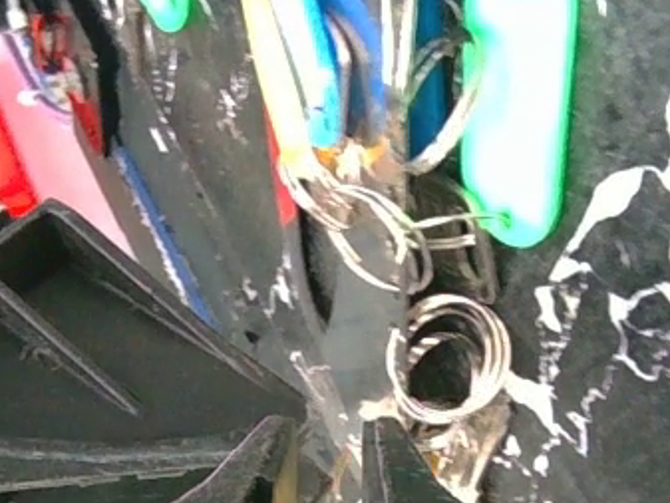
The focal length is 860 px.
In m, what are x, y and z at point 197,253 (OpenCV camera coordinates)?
(-0.052, 0.001, 0.334)

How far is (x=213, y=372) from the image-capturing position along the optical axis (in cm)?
18.3

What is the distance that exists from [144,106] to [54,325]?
0.159 meters

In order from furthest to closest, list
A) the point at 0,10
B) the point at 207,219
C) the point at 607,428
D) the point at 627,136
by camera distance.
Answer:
the point at 0,10, the point at 207,219, the point at 607,428, the point at 627,136

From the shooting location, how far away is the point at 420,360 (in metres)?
0.178

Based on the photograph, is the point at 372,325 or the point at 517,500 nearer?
the point at 517,500

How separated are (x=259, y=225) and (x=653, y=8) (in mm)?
163

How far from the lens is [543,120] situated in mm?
126

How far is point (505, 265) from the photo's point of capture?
0.491 feet

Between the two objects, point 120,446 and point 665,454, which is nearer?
point 665,454

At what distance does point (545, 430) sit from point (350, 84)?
7.1 centimetres

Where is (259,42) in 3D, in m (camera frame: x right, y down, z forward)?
(-0.016, -0.044, 0.191)

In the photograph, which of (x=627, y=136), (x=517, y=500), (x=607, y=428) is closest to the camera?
(x=627, y=136)

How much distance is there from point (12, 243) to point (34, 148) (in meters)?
0.444

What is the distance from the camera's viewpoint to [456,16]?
139 mm

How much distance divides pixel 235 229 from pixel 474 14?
0.153 meters

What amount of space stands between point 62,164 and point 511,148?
43.5cm

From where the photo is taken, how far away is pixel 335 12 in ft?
0.508

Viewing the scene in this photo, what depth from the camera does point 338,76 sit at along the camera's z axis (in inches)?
5.90

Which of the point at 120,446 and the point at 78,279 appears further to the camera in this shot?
the point at 78,279

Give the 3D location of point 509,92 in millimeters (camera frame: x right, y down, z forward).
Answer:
(26, -24, 130)

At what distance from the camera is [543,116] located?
12.5cm

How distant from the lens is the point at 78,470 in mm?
172
